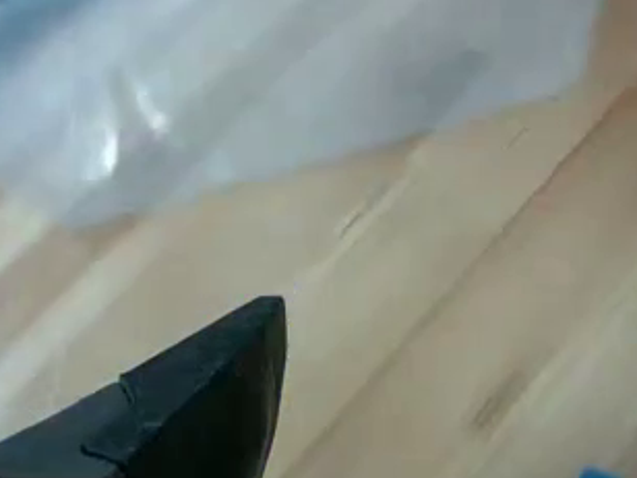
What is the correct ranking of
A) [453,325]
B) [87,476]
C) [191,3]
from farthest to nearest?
[453,325]
[191,3]
[87,476]

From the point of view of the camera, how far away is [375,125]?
0.788 ft

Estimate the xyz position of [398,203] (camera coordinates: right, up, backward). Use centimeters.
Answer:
(2.9, 1.3, -23.9)

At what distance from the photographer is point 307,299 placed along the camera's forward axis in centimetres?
23.4

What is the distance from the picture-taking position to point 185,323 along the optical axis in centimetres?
24.3

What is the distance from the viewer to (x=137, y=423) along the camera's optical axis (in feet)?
0.228

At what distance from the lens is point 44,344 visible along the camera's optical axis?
256 mm

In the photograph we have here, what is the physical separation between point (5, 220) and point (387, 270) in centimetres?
16.0

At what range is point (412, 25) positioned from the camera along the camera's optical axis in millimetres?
192

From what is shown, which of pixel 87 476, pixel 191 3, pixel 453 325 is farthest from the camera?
pixel 453 325

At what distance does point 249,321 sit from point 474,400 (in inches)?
5.01

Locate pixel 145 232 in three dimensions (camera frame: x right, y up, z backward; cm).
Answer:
(-6.4, 0.3, -26.4)

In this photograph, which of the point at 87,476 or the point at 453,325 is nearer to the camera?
the point at 87,476

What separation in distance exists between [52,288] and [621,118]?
0.219 meters

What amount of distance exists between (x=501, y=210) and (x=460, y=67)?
0.167ft

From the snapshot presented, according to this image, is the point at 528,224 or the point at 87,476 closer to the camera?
the point at 87,476

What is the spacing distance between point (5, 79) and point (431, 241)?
13.6 cm

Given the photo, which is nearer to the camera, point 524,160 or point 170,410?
point 170,410

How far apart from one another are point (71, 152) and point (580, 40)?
171mm

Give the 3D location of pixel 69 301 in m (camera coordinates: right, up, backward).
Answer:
(-0.091, -0.023, -0.260)

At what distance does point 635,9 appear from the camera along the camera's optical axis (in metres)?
0.245

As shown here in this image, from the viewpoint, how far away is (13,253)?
277 millimetres

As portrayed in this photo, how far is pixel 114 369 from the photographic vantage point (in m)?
0.244
